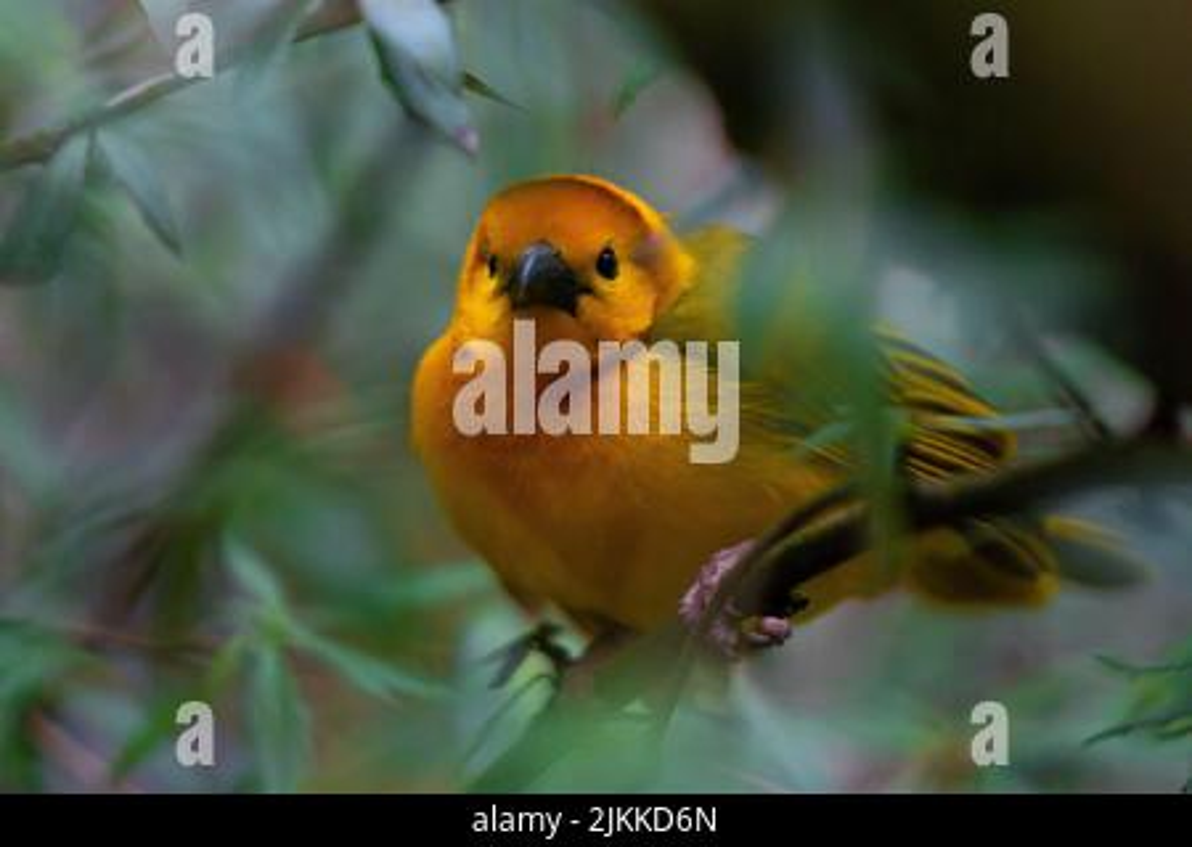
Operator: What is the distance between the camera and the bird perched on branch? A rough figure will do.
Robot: 40 cm
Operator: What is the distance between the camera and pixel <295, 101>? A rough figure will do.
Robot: 40 cm
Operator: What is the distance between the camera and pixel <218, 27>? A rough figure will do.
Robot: 39 cm
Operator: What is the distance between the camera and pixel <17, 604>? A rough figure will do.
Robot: 42 cm
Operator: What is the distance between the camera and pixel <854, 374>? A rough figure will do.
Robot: 34 cm
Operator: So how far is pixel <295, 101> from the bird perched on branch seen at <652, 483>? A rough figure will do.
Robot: 7 cm
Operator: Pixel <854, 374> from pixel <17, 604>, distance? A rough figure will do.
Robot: 15 cm
